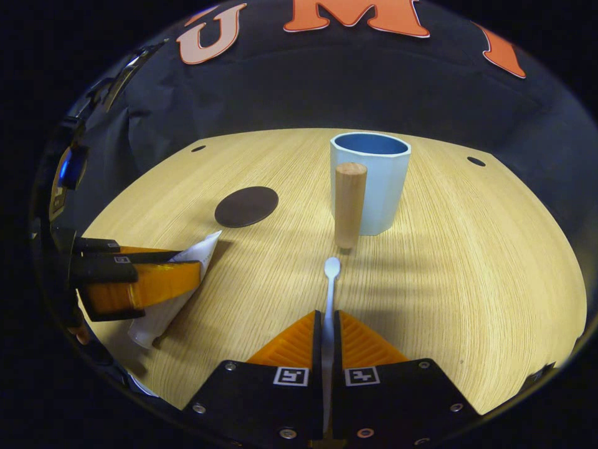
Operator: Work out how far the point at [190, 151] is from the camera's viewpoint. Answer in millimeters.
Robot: about 566 millimeters
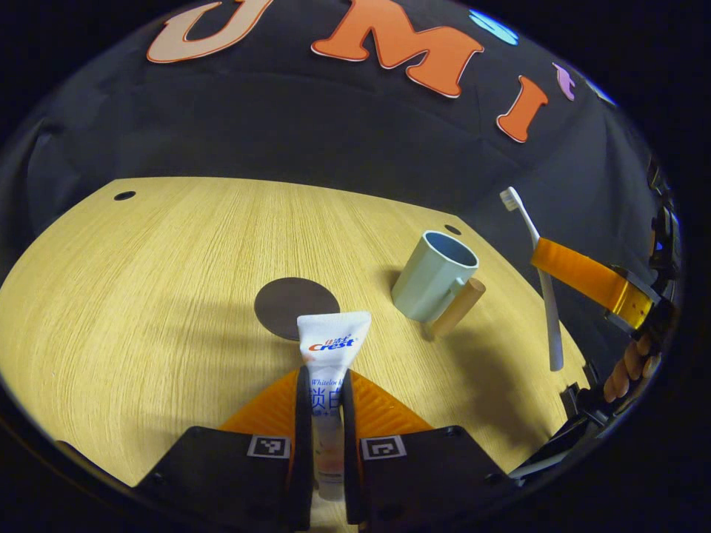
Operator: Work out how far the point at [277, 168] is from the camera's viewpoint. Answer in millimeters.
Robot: about 636 millimeters
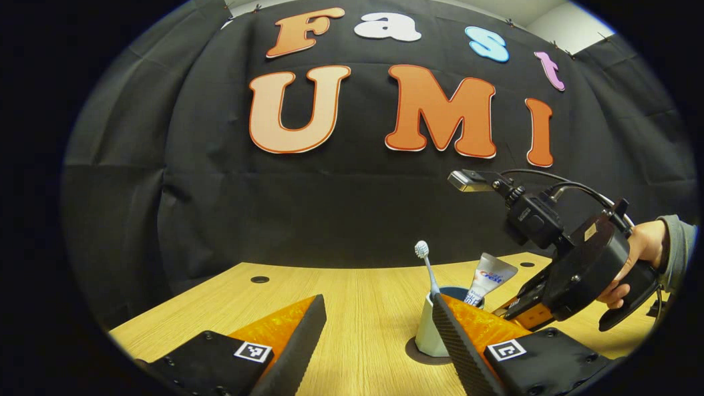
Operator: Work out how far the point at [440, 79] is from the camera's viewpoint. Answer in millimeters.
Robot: about 569 millimeters
